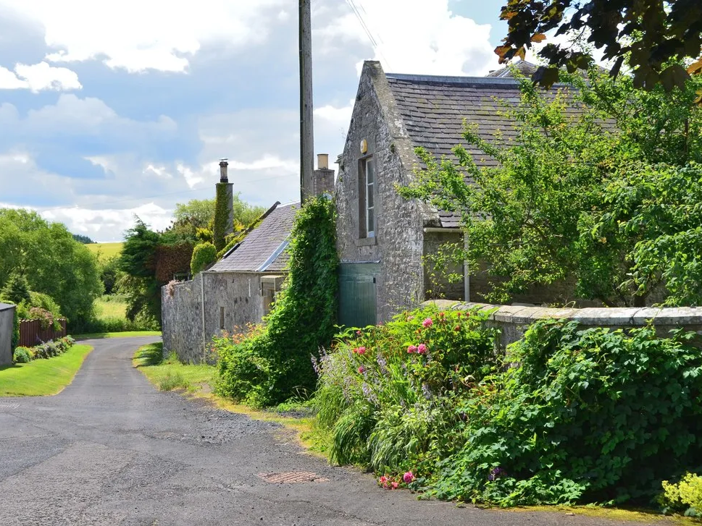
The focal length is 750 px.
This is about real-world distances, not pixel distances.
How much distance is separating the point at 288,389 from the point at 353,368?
5528 millimetres

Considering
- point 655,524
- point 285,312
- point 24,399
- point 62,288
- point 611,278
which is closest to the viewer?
point 655,524

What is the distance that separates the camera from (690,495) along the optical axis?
560 centimetres

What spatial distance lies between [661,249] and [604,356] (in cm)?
164

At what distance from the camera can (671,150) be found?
9833 mm

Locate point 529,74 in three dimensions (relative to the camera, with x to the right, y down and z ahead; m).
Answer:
(3.32, -3.51, 13.92)

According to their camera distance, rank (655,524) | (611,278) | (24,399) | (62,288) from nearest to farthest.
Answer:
(655,524) → (611,278) → (24,399) → (62,288)

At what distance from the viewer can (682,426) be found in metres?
6.43

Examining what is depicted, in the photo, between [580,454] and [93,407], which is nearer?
[580,454]

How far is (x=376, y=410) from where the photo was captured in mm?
9158

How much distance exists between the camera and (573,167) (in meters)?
10.2

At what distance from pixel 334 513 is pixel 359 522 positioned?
1.40 ft

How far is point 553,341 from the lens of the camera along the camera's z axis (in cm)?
723

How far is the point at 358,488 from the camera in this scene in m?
7.73

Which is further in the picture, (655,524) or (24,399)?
(24,399)

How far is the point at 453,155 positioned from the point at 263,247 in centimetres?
1366

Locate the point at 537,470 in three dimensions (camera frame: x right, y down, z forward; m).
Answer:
(1.70, 1.90, 6.83)

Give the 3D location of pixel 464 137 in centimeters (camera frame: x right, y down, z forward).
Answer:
(193, -214, 1281)

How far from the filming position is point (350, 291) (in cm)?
1566

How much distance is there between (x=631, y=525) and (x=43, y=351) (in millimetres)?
38265

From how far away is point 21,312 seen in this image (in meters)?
43.7

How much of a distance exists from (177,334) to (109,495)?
93.5ft

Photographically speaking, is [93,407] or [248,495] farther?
[93,407]
